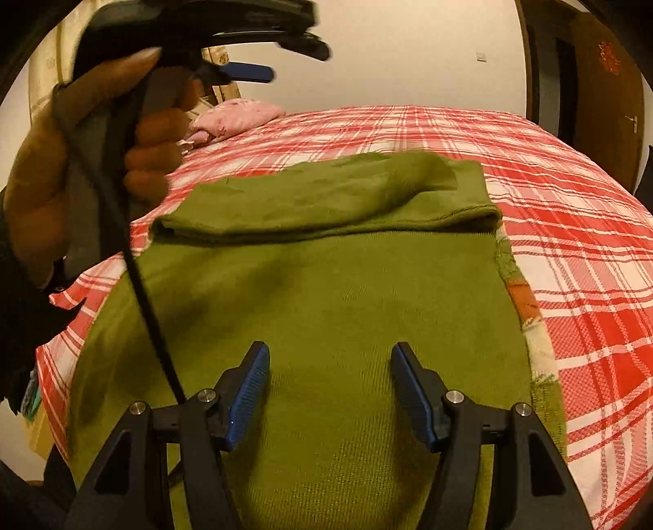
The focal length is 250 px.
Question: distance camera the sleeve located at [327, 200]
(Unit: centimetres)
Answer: I'd estimate 25.0 cm.

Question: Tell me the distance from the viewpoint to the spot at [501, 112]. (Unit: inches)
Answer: About 33.3 in.

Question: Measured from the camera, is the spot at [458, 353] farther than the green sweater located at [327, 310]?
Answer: no

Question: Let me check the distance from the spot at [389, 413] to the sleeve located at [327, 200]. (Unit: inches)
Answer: Estimated: 8.2 in.

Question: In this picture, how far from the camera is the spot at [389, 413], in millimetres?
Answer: The spot at [389, 413] sits about 103 mm away.

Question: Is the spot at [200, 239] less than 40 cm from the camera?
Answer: yes

